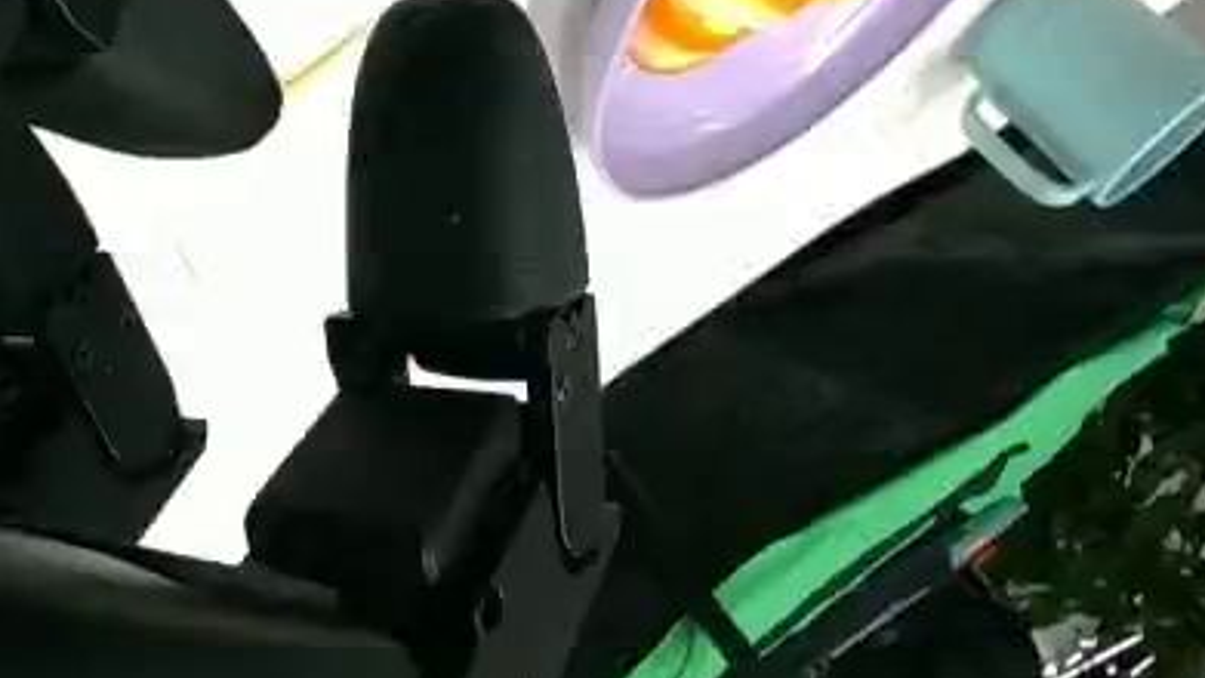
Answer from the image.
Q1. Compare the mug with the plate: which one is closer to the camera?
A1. the plate

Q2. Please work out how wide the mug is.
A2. 11.0 centimetres

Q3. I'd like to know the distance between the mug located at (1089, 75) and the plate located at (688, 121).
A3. 22.4 centimetres

